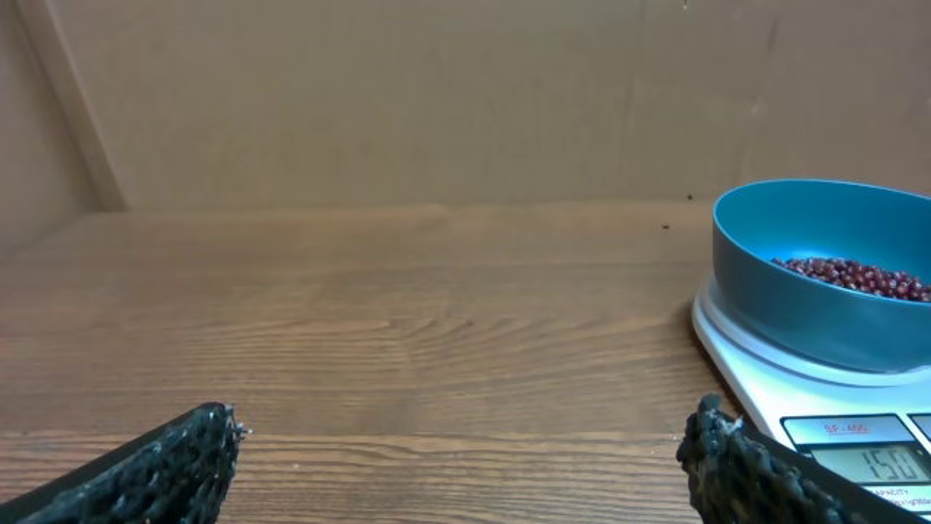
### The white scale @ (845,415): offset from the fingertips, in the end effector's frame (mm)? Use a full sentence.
Shift 219 millimetres to the right, 125 millimetres down and 134 millimetres forward.

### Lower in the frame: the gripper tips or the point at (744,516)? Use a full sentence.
The point at (744,516) is lower in the frame.

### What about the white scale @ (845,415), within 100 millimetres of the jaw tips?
No

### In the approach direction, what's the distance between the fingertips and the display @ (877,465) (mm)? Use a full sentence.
The along-axis distance from the fingertips to the display @ (877,465) works out to 105 millimetres.

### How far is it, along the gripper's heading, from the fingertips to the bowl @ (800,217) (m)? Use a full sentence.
Ignoring sideways offset, the bowl @ (800,217) is ahead of the fingertips along the gripper's axis by 0.277 metres.

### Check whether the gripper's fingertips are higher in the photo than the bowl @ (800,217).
No.

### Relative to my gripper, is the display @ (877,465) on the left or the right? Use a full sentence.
In the photo, the display @ (877,465) is found to the right of the gripper.

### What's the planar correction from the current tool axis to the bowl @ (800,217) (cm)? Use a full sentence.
Move the gripper 26.2 centimetres to the right and 5.8 centimetres down.

